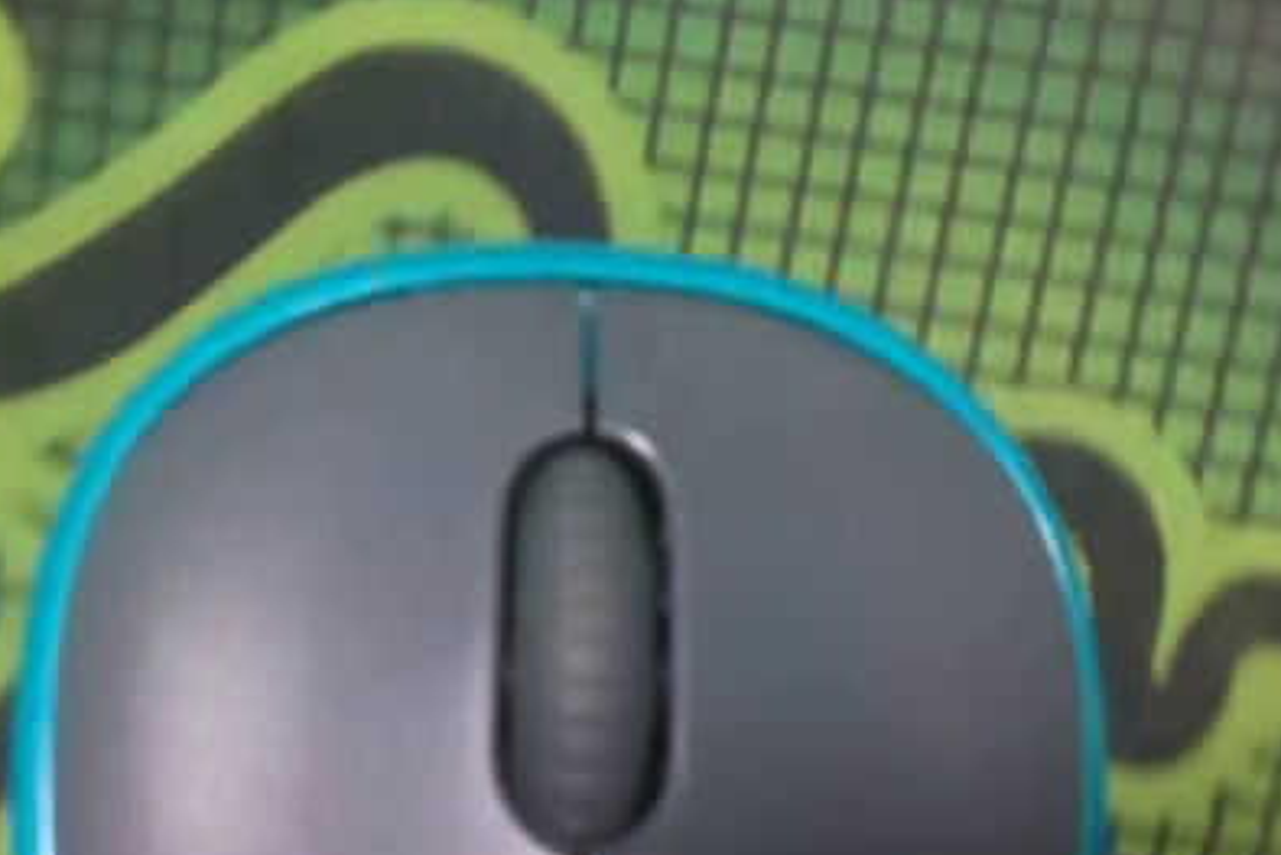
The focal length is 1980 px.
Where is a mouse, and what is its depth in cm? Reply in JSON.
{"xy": [560, 755], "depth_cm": 9.9}
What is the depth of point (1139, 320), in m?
0.139
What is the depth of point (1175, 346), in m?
0.139
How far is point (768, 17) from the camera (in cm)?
13.7
